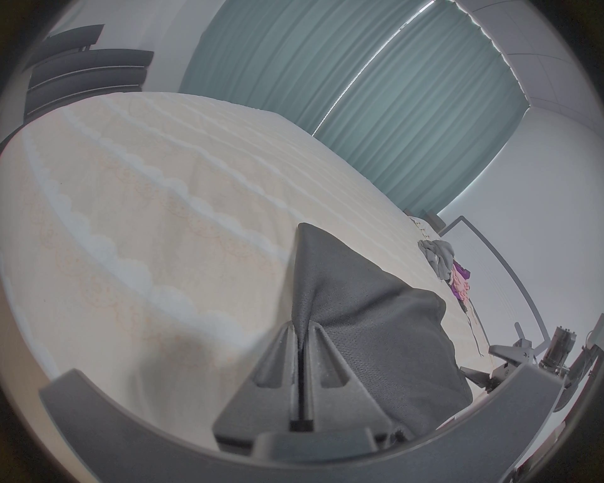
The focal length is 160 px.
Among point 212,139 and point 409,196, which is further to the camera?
point 409,196

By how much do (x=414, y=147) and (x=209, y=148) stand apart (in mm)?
1823

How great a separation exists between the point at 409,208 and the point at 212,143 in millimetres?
2034

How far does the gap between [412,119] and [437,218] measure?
43.69 inches

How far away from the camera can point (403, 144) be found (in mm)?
1269

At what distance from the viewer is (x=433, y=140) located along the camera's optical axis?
3.824 feet

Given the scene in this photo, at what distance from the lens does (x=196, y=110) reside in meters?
0.248

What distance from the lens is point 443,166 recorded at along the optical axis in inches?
51.03

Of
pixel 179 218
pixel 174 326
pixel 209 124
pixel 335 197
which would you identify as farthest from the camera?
pixel 335 197

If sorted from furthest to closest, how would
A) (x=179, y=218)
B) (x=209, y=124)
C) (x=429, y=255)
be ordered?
(x=429, y=255), (x=209, y=124), (x=179, y=218)

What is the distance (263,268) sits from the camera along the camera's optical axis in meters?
0.119

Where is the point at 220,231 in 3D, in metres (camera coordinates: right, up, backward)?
(-0.062, 0.008, -0.117)

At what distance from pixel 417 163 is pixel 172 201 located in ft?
6.400

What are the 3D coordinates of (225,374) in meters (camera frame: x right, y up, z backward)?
(-0.039, -0.068, -0.064)

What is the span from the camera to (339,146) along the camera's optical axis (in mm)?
1407

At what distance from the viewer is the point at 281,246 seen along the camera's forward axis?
0.478 feet

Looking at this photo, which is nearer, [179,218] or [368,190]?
[179,218]

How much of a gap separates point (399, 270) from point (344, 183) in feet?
1.049

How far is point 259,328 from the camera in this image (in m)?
0.090

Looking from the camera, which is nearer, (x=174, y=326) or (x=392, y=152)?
(x=174, y=326)

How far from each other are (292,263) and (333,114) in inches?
64.03

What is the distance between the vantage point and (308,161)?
1.387 feet

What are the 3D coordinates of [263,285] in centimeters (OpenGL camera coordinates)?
(-2.7, -3.0, -11.1)
